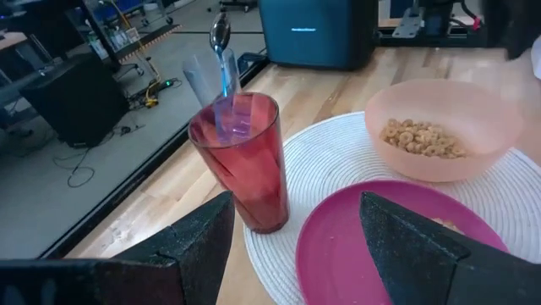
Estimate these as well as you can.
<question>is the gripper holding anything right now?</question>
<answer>No, the gripper's fingers are open and don't seem to be holding anything.</answer>
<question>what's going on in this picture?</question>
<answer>A gripper's dark fingers are over a wooden table with a pink plate, a peach bowl of small tan pieces, and a red cup with a clear cup and a spoon in it, all on or near a round white placemat.</answer>
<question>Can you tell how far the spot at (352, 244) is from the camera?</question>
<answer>306 mm</answer>
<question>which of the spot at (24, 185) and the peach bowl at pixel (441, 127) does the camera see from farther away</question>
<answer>the spot at (24, 185)</answer>
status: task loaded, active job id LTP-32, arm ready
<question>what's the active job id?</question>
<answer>The active job id is LTP-32.</answer>
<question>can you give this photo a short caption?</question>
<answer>A robot gripper reaches over a wooden table set with colorful plastic dishes.</answer>
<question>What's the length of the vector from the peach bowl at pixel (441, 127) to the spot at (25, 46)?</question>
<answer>3052 mm</answer>
